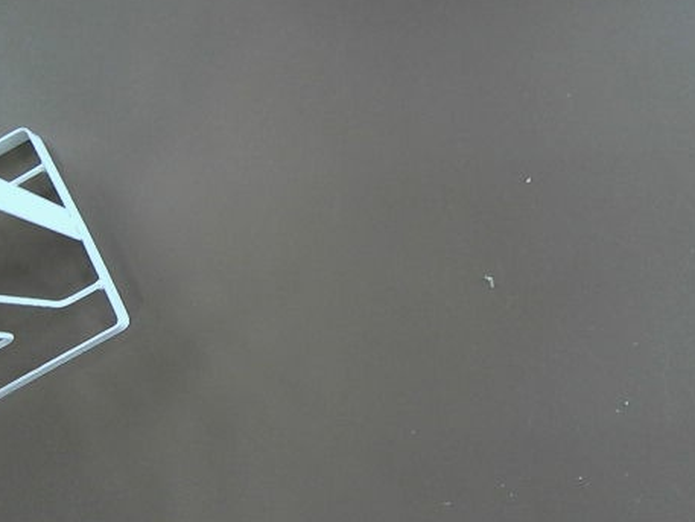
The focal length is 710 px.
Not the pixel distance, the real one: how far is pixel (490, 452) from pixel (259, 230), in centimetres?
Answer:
about 18.2 cm
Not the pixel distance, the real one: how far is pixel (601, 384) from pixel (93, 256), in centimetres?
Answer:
about 29.7 cm
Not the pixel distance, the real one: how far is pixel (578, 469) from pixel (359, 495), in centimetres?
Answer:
about 12.2 cm
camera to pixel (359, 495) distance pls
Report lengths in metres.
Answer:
about 0.398 m
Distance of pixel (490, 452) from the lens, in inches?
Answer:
about 15.6 in
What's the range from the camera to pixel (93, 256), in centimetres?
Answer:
about 40.9 cm
